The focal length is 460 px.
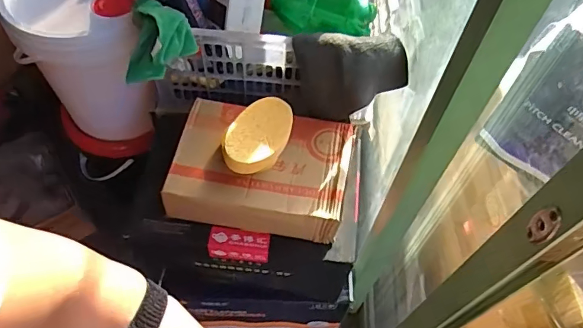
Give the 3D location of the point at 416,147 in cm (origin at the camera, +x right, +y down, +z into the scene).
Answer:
(17.1, -2.3, 63.7)

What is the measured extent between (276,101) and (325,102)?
0.296 ft

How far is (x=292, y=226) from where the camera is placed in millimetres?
768

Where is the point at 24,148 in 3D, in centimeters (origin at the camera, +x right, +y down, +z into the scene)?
(-71.0, -4.2, 123.5)

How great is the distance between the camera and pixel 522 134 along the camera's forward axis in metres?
0.720

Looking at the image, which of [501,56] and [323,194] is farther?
[323,194]

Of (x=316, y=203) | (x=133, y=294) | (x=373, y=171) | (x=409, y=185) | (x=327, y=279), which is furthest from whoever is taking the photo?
(x=373, y=171)

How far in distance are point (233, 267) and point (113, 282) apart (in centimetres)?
55.1

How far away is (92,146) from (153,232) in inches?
17.52

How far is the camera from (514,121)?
71.9 cm

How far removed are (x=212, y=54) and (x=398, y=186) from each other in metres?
0.397

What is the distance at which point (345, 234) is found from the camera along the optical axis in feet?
2.609

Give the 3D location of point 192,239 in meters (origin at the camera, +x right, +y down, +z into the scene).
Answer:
(-0.173, 0.133, 0.817)

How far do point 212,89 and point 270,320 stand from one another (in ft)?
1.871

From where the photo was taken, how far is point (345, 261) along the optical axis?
0.788 metres

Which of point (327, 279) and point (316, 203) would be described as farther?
point (327, 279)

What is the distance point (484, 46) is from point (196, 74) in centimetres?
56.3

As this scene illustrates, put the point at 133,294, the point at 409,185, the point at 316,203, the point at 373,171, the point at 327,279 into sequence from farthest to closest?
the point at 373,171, the point at 327,279, the point at 316,203, the point at 409,185, the point at 133,294

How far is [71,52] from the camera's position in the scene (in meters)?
0.852

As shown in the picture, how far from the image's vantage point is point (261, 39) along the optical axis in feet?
2.547

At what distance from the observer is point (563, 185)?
0.371 m

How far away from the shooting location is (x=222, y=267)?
87.3 centimetres

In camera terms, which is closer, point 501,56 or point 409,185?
point 501,56
